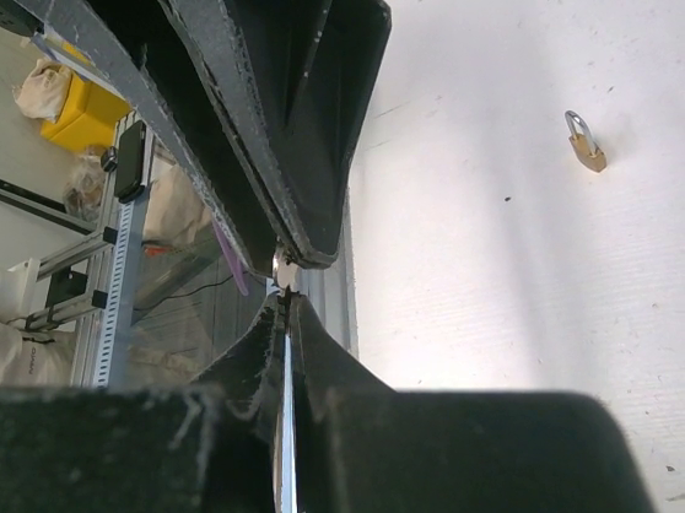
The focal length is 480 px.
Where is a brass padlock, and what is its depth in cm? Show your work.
Position in the image: (591, 156)
Edges: (565, 113), (600, 171)
Size in pixels = √((600 - 565)² + (171 - 113)²) = 68 px
Actual size ≈ 5.6 cm
Depth = focal length × actual size / size in pixels = 480 × 5.6 / 68 = 39.5 cm
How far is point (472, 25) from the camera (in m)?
0.531
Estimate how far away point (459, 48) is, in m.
0.532
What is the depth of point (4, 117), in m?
2.501
